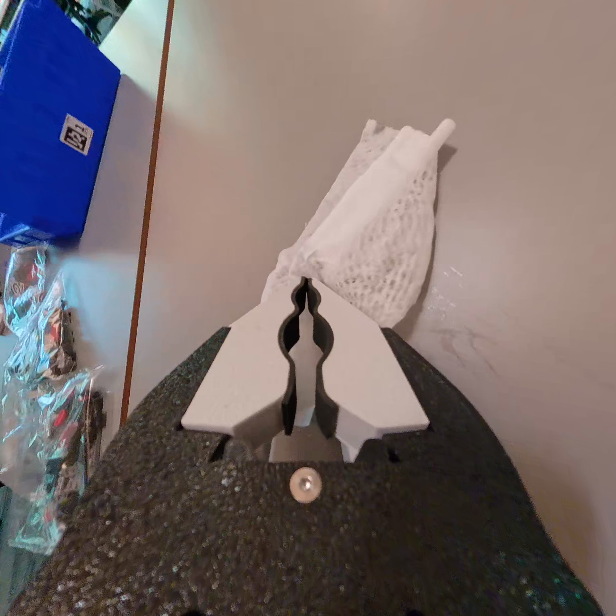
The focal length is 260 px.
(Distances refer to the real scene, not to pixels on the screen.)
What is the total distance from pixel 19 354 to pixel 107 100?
1.312 feet

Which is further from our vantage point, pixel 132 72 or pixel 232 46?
pixel 132 72

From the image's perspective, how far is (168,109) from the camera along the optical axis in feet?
0.992

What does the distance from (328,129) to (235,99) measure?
0.409 feet

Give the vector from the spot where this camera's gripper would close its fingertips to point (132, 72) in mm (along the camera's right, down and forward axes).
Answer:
(-260, -333, 229)

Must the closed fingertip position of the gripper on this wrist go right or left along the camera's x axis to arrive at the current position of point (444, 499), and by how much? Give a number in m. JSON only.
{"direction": "right", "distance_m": 0.025}

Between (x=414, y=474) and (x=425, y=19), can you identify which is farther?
(x=425, y=19)

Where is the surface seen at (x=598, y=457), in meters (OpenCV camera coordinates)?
(0.097, 0.050, 0.087)

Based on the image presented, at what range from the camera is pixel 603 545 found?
0.083m

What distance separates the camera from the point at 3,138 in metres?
0.298

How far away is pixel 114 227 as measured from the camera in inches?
12.78

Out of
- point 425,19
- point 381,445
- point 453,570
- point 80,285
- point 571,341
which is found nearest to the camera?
point 453,570

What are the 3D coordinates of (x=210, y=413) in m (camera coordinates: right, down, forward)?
(-0.025, 0.027, 0.067)

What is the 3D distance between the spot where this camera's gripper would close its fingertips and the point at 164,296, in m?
0.160

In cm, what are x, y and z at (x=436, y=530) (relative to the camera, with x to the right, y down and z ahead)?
(2.2, 3.8, 4.4)

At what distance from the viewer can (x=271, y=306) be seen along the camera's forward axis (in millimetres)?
109

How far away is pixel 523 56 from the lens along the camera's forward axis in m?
0.120

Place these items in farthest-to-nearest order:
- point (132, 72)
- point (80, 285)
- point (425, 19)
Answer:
point (132, 72) → point (80, 285) → point (425, 19)

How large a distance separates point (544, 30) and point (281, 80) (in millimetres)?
167

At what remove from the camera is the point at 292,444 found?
147 mm

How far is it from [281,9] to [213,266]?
230 millimetres

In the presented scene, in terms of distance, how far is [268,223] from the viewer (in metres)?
0.187

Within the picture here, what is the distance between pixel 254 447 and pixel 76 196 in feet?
1.544

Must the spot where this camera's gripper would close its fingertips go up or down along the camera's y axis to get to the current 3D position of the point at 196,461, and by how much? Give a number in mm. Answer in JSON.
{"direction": "down", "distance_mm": 48}

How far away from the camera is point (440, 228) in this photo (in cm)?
12.6

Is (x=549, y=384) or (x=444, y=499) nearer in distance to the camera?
(x=444, y=499)

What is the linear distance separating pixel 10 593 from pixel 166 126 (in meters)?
3.260
